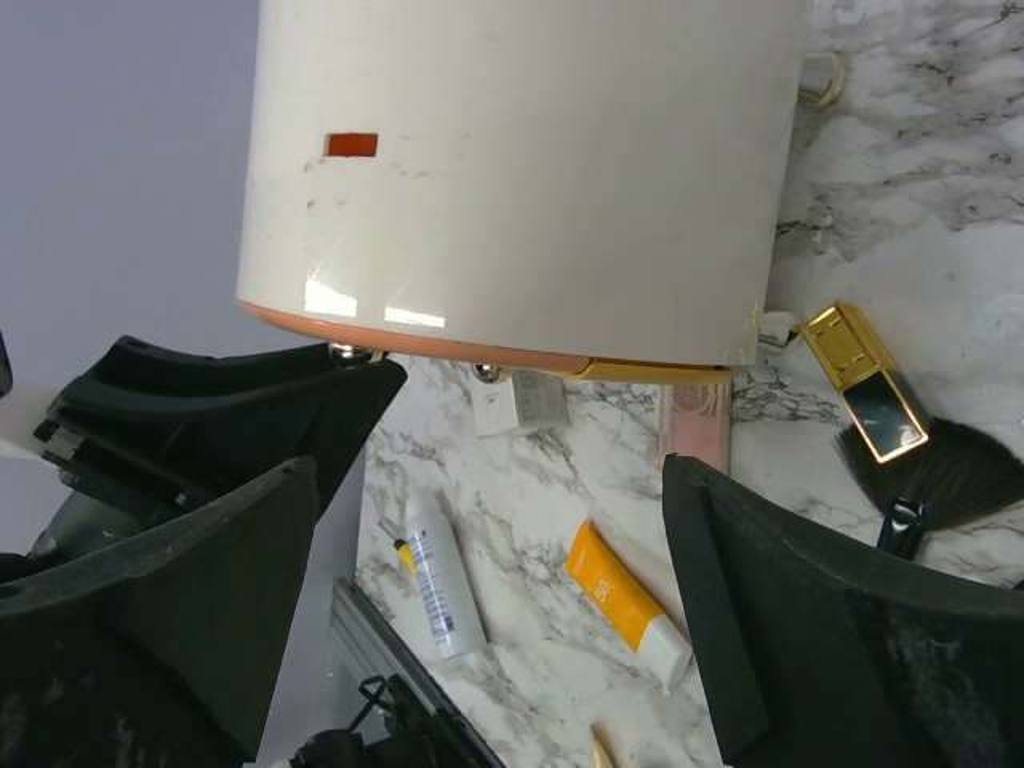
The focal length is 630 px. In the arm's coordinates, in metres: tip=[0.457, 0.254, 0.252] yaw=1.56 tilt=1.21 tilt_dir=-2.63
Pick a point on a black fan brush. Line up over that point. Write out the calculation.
Black fan brush: pixel (962, 476)
Where the gripper would land: (880, 449)
Error right in the picture ≈ 0.024 m
Error up in the picture ≈ -0.012 m
Picture right, in the arm's axes = (cos(yaw), sin(yaw)) = (cos(1.56), sin(1.56)) = (0.011, 1.000)
Picture up, in the arm's axes = (-sin(yaw), cos(yaw)) = (-1.000, 0.011)
Move = error right × picture right + error up × picture up = 0.024 × (0.011, 1.000) + (-0.012) × (-1.000, 0.011) = (0.012, 0.024) m
Target = tip + move = (0.457, 0.254) + (0.012, 0.024) = (0.469, 0.278) m
Distance to move = √(0.012² + 0.024²) = 0.027 m
Lined up to begin with (within 0.02 m)? 0.027 ≥ 0.02, so no
